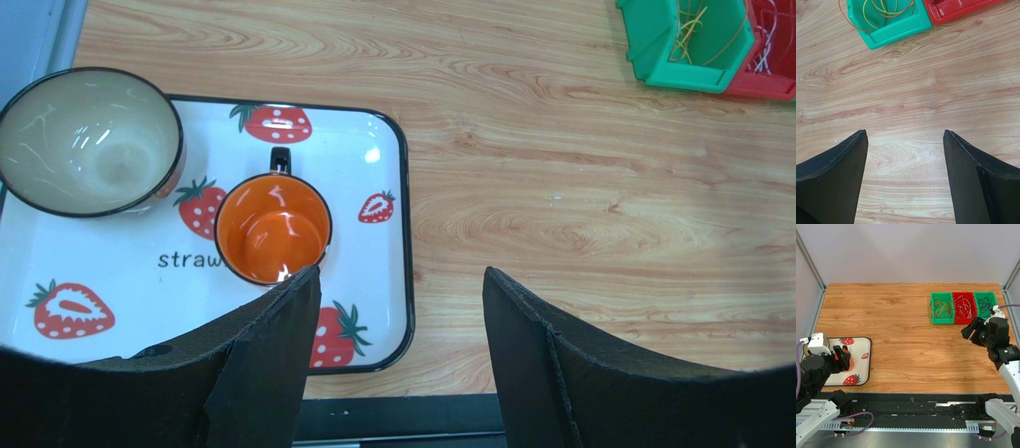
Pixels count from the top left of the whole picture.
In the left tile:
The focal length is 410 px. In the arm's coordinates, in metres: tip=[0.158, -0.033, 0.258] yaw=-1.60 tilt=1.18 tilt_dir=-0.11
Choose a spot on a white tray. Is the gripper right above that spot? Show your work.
White tray: at (374, 159)
Spot straight below the gripper: (349, 323)
Gap right in the image ≈ 0.018 m
Gap up in the image ≈ 0.172 m
Image right, in the arm's axes = (cos(yaw), sin(yaw)) = (cos(-1.60), sin(-1.60)) = (-0.029, -1.000)
Image up, in the arm's axes = (-sin(yaw), cos(yaw)) = (1.000, -0.029)
Move = gap right × image right + gap up × image up = 0.018 × (-0.029, -1.000) + 0.172 × (1.000, -0.029) = (0.171, -0.023) m
Target = tip + move = (0.158, -0.033) + (0.171, -0.023) = (0.329, -0.056) m
Distance to move = √(0.171² + (-0.023)²) = 0.173 m
Lined up (within 0.02 m)? 0.173 ≥ 0.02, so no
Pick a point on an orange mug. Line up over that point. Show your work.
Orange mug: at (274, 229)
Spot straight below the gripper: (349, 323)
Gap right in the image ≈ -0.076 m
Gap up in the image ≈ 0.084 m
Image right, in the arm's axes = (cos(yaw), sin(yaw)) = (cos(-1.60), sin(-1.60)) = (-0.029, -1.000)
Image up, in the arm's axes = (-sin(yaw), cos(yaw)) = (1.000, -0.029)
Move = gap right × image right + gap up × image up = -0.076 × (-0.029, -1.000) + 0.084 × (1.000, -0.029) = (0.086, 0.074) m
Target = tip + move = (0.158, -0.033) + (0.086, 0.074) = (0.244, 0.041) m
Distance to move = √(0.086² + 0.074²) = 0.113 m
Lined up to begin with (within 0.02 m)? 0.113 ≥ 0.02, so no
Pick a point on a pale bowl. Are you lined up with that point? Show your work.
Pale bowl: at (88, 140)
Spot straight below the gripper: (349, 323)
Gap right in the image ≈ -0.235 m
Gap up in the image ≈ 0.145 m
Image right, in the arm's axes = (cos(yaw), sin(yaw)) = (cos(-1.60), sin(-1.60)) = (-0.029, -1.000)
Image up, in the arm's axes = (-sin(yaw), cos(yaw)) = (1.000, -0.029)
Move = gap right × image right + gap up × image up = -0.235 × (-0.029, -1.000) + 0.145 × (1.000, -0.029) = (0.152, 0.231) m
Target = tip + move = (0.158, -0.033) + (0.152, 0.231) = (0.310, 0.198) m
Distance to move = √(0.152² + 0.231²) = 0.277 m
Lined up (within 0.02 m)? 0.277 ≥ 0.02, so no
